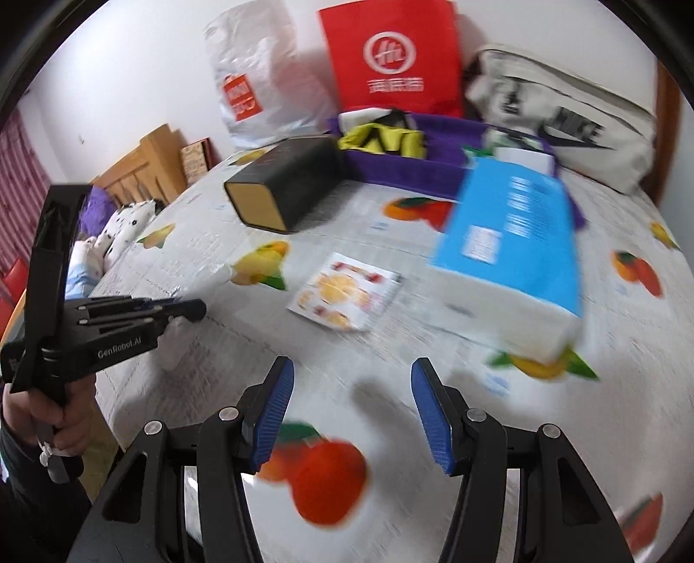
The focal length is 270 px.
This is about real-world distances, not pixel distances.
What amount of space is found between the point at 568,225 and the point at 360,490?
20.6 centimetres

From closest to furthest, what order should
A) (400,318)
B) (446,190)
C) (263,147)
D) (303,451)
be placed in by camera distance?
(303,451) < (400,318) < (446,190) < (263,147)

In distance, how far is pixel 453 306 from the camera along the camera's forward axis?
14.4 centimetres

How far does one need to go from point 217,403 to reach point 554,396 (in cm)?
22.1

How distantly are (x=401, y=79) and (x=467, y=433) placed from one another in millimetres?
501

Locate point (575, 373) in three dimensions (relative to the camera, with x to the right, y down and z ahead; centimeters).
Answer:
(14.6, 5.2, 12.4)

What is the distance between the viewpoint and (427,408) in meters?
0.091

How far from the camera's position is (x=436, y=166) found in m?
0.241

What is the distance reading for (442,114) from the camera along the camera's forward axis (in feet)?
1.224

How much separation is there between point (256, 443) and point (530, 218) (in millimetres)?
181

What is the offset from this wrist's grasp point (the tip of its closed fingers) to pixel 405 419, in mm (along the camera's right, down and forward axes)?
(28, 33, 6)

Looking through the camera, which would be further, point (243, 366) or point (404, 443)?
point (243, 366)

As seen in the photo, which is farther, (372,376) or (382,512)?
(372,376)

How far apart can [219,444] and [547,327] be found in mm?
152

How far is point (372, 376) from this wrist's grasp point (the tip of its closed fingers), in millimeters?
31

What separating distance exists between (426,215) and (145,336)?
0.254 meters

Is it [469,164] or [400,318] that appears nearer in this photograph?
[400,318]

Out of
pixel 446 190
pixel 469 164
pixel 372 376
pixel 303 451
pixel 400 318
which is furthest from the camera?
pixel 469 164

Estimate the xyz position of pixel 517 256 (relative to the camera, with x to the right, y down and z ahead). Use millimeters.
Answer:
(87, -20, 121)

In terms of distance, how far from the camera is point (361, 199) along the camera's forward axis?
0.918ft

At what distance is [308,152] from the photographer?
250mm

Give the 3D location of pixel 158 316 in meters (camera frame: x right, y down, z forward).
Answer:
(-0.136, 0.016, 0.151)

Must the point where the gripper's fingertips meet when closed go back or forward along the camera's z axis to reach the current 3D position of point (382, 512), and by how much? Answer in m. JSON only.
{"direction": "back", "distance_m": 0.026}

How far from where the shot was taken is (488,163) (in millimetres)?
190

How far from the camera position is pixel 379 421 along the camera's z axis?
13.7 centimetres

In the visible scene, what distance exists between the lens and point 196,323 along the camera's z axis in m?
0.206

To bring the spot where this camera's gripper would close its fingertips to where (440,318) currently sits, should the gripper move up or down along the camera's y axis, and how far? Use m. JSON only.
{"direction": "up", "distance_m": 0.021}
